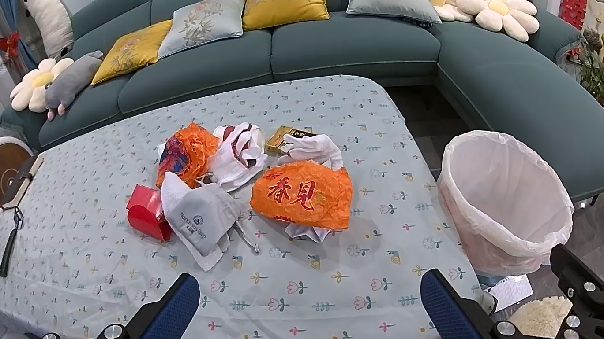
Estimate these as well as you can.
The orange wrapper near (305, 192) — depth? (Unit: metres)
Depth: 0.314 m.
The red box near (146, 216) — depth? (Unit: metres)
Depth: 0.341 m.
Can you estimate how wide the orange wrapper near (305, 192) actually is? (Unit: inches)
I'd say 3.1 in.
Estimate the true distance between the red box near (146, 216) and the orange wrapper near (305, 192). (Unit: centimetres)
The distance is about 23.4 cm.
